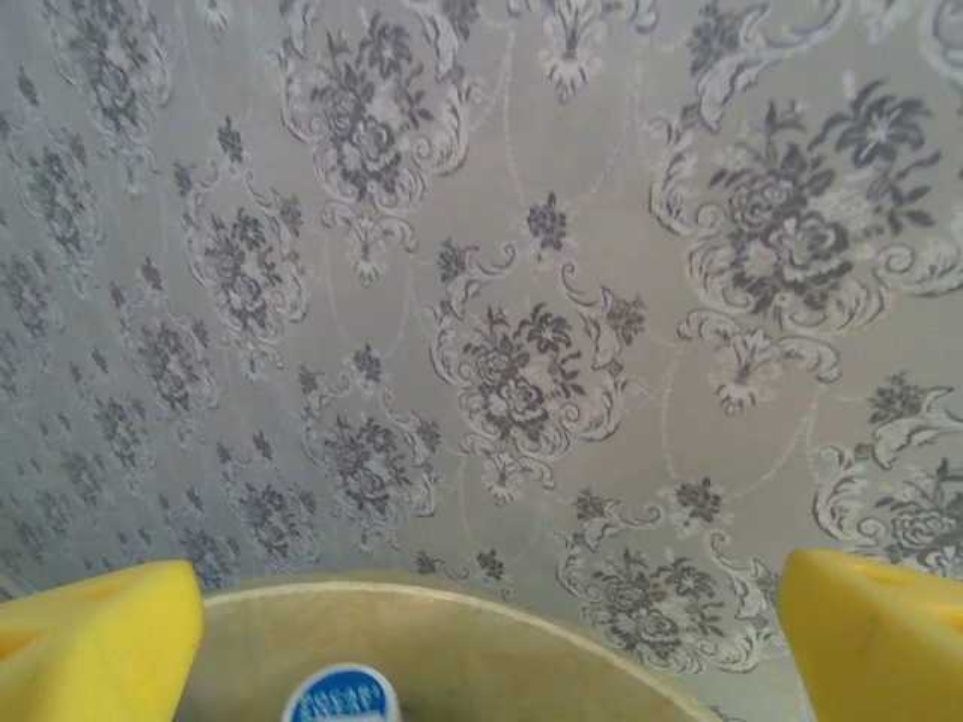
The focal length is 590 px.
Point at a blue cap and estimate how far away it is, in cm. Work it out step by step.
Position in the image: (339, 700)
Edge pixels: (294, 692), (394, 692)
Size in the image = 394 - 294 = 100 px
Actual size ≈ 2.8 cm
Distance from the camera = focal length × actual size / size in the image = 590 × 2.8 / 100 = 16.5 cm
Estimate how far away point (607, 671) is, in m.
0.160
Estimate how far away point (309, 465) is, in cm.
24.7
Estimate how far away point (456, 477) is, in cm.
20.6
